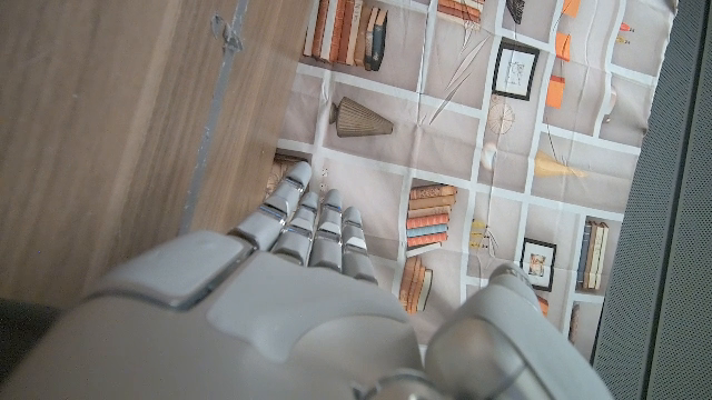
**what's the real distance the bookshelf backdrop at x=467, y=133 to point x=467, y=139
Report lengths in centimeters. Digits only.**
1.1

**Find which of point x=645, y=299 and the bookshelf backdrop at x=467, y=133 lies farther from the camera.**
point x=645, y=299

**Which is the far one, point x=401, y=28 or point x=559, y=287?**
point x=559, y=287

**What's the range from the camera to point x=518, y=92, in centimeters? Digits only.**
56.4

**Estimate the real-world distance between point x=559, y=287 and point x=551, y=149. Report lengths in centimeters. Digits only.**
31.1

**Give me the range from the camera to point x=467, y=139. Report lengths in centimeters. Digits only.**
55.2

